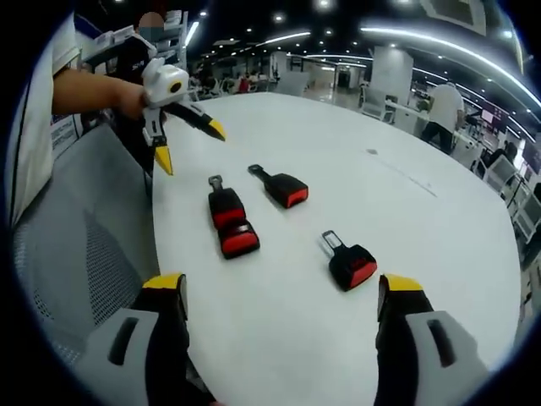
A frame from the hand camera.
Tell me if pixel (221, 88) is beyond 100 in from the camera.
(A) Yes
(B) No
A
How big is the depth gap between pixel (350, 191) and pixel (318, 227)?
(A) 3.2 in
(B) 6.1 in
A
Based on this photo, what's the distance between pixel (221, 88) and pixel (345, 58)?
(A) 341.8 in
(B) 512.8 in
(C) 151.9 in
(D) 227.9 in
C
please estimate depth for pixel (424, 202)
(A) 13.0 in
(B) 6.4 in
A
How far back from the lens is pixel (345, 58)?
(A) 153.6 in
(B) 80.7 in
(C) 42.4 in
A
Say the depth of pixel (422, 174).
(A) 26.5 in
(B) 11.8 in
(C) 17.7 in
C
Camera distance of pixel (386, 293)?
(A) 5.6 in
(B) 3.2 in
B
Tell me the distance between pixel (318, 227) and pixel (424, 202).
(A) 6.8 in
(B) 12.1 in
B
